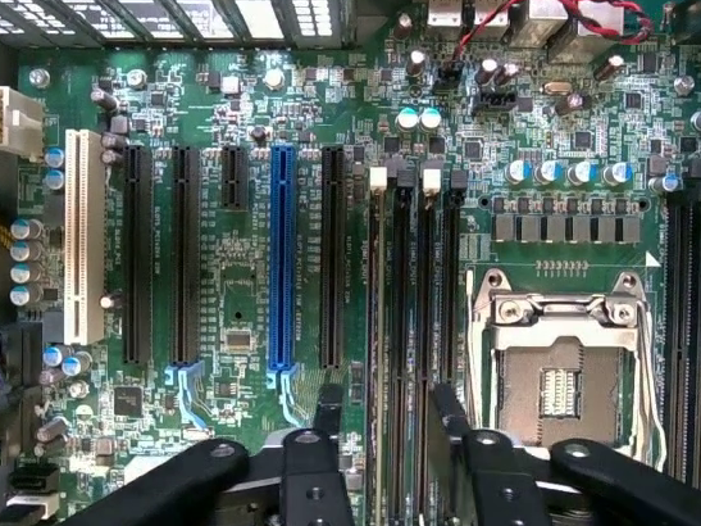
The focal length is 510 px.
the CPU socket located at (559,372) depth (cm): 20.9
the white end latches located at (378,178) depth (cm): 19.2
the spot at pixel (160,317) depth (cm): 21.1
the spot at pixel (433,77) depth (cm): 20.8
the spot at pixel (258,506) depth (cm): 10.1
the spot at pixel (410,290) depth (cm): 20.8
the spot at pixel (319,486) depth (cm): 9.0
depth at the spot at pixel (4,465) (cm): 19.0
